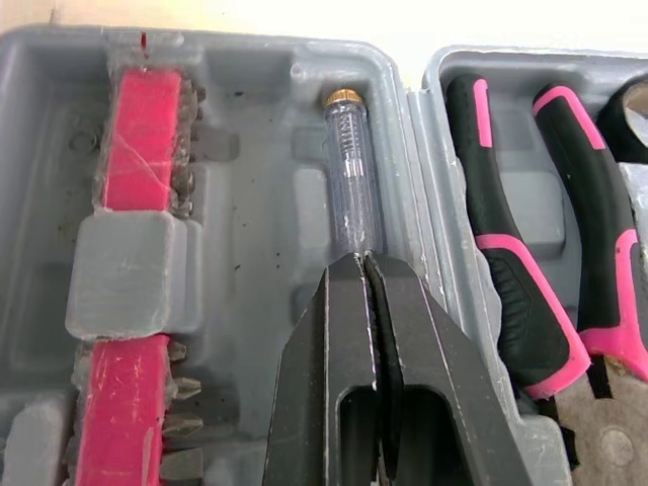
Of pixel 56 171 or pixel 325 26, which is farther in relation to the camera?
pixel 325 26

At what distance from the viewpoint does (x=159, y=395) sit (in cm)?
8.7

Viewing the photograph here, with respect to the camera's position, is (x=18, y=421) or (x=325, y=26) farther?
(x=325, y=26)

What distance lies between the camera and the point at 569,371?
3.84 inches

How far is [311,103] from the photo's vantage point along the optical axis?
12.3 cm

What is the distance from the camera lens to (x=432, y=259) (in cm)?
10.3

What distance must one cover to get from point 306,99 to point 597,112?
0.103 metres

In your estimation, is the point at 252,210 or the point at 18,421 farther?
the point at 252,210

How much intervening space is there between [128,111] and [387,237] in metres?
0.080

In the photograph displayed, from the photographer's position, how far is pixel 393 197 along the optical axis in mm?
110

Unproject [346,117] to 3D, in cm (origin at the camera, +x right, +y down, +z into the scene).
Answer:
(0.7, -3.8, 12.1)

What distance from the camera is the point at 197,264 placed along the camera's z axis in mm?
101

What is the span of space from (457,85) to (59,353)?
0.443 ft

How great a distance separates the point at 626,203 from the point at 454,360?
0.095 metres

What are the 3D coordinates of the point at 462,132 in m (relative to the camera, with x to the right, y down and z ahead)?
(0.042, -0.033, 0.120)

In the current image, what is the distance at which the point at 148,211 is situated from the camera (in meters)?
0.098

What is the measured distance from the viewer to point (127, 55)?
0.367 ft
